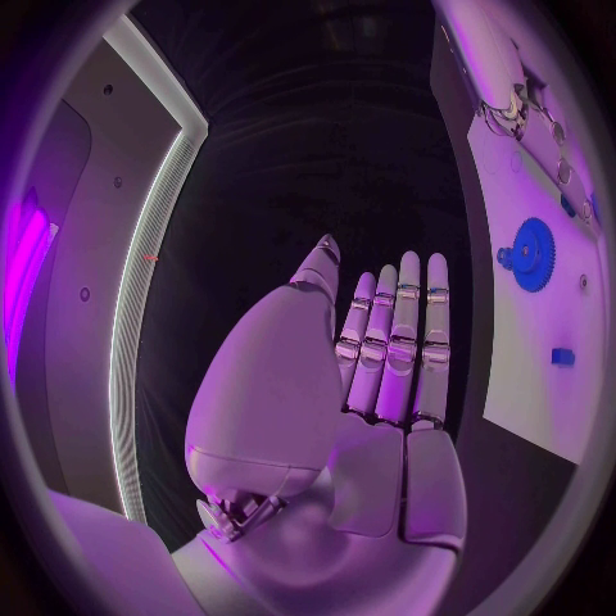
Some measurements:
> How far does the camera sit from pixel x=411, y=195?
558 millimeters
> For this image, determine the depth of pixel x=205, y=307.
733 millimeters
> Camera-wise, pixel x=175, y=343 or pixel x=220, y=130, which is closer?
pixel x=175, y=343
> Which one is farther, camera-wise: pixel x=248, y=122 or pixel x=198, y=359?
pixel x=248, y=122
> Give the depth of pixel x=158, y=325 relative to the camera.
842 millimeters
